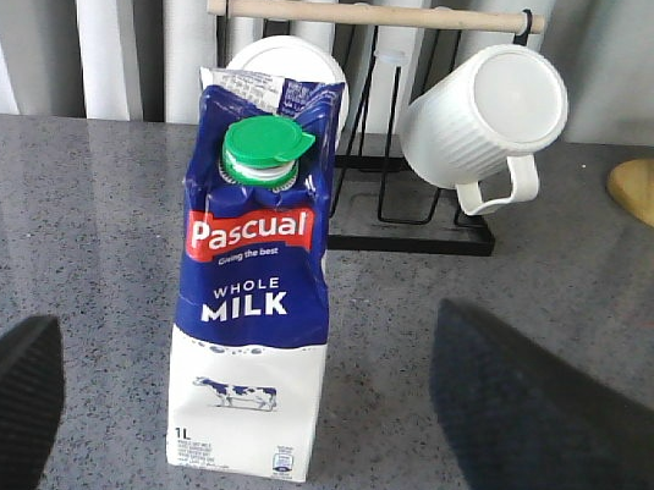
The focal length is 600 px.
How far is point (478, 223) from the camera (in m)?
0.503
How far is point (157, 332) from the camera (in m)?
0.392
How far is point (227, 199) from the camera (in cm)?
22.1
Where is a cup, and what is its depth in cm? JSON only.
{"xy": [498, 110], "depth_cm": 38.5}
